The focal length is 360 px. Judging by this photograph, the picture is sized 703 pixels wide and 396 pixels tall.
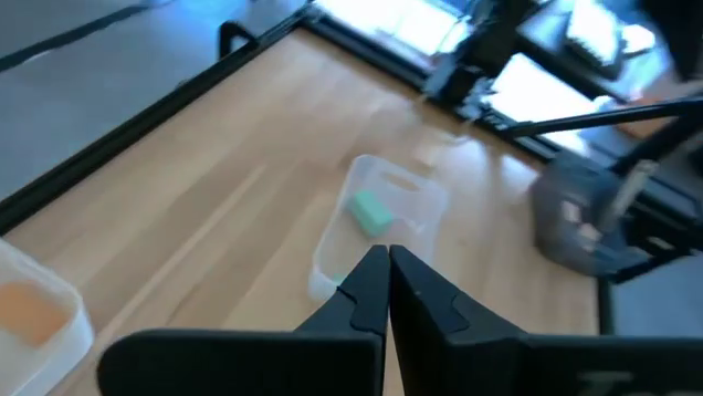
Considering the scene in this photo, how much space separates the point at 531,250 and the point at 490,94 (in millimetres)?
397

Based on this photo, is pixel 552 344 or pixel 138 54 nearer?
pixel 552 344

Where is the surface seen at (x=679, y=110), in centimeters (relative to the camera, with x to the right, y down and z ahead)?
(56.1, -15.0, 60.2)

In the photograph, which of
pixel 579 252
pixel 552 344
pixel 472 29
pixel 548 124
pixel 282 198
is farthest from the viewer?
pixel 548 124

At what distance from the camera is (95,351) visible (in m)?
0.333

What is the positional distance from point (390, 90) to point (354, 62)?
0.338 ft

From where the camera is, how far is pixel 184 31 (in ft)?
6.588

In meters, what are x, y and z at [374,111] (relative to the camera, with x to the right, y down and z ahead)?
(0.044, -0.167, 0.690)

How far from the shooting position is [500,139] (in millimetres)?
768

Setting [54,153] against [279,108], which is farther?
[54,153]

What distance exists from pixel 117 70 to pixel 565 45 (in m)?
1.861

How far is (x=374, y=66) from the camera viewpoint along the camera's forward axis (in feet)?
2.567

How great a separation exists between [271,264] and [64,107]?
1562mm

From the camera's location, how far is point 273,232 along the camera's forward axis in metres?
0.467

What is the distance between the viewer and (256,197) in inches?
19.33

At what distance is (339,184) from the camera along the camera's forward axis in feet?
1.818

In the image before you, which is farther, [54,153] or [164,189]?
[54,153]

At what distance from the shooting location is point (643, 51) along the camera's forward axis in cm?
124.2

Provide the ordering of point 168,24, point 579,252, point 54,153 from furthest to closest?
point 168,24, point 54,153, point 579,252

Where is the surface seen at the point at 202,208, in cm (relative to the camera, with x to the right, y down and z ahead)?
(-18.9, 1.3, 45.6)

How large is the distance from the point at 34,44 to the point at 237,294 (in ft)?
6.532

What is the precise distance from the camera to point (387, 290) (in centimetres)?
7.8

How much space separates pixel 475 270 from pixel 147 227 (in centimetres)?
44.8
